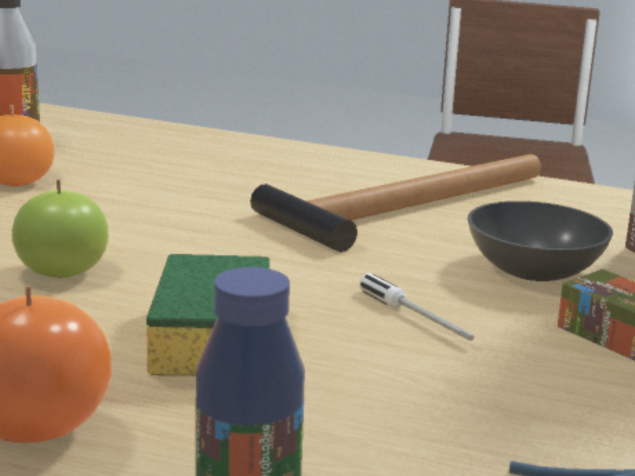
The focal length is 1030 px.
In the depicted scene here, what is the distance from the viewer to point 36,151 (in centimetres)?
91.8

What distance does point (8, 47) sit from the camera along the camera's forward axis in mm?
947

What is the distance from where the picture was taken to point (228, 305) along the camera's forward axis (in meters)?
0.411

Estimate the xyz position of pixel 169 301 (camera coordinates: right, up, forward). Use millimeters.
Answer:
(-88, -38, 628)

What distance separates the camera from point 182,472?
0.526 m

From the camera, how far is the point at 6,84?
37.63 inches

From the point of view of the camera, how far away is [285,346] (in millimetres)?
421

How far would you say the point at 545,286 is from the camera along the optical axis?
2.519ft

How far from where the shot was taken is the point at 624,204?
3.165 feet

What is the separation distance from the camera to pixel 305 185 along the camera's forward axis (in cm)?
98.0
